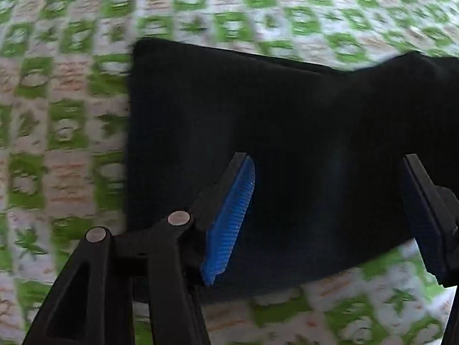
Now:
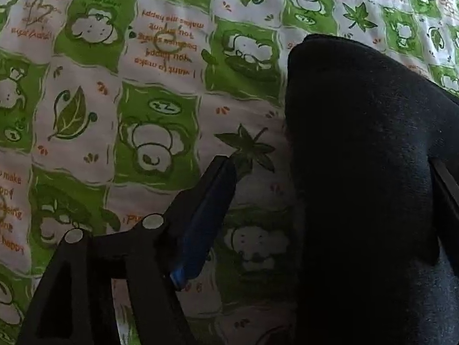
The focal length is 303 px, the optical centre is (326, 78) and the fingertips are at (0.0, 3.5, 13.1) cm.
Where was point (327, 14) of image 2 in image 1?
[168, 32]
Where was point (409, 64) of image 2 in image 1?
[233, 47]
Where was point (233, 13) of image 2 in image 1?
[105, 50]
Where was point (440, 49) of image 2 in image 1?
[272, 29]
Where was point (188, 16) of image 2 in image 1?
[80, 59]
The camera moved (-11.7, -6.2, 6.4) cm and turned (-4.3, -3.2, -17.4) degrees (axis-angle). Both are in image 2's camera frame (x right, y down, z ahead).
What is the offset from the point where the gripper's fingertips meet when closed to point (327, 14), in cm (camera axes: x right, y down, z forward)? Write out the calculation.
In image 1: (168, 32)
Lens distortion: too large to triangulate
Estimated depth ≈ 20.2 cm
Right of the camera = (x - centre x) · depth / focal length = (327 - 326) · 20.2 / 303 = 0.1 cm
Down from the camera = (y - centre y) · depth / focal length = (14 - 78) · 20.2 / 303 = -4.3 cm
Offset = (right, down, depth) - fingertips = (0.1, -4.3, 20.2) - (0.0, 3.5, 13.1) = (0.1, -7.8, 7.1) cm
If I closed now, would that point be between the fingertips? no
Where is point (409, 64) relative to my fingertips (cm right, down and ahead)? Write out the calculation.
In image 1: (233, 47)
Lens distortion: small
Corrected for the turn = (233, 47) rotated by (4.3, 3.2, 17.4) degrees = (267, 1)
Disparity in x = 267 - 409 = -142 px
Pixels from centre = 267 - 326 = -59 px
Depth = (focal length · move right - pixels from centre · move ahead) / disparity = (303 · (-11.7) - (-59) · 6.4) / (-142) = (-3545.1 - (-377.6)) / (-142) = -3167.5 / (-142) = 22.3 cm
Right of the camera ≈ 6.3 cm
Down from the camera ≈ -1.0 cm
Offset = (right, down, depth) - fingertips = (6.3, -1.0, 22.3) - (0.0, 3.5, 13.1) = (6.3, -4.5, 9.2) cm
If I closed now, would that point be between the fingertips? no
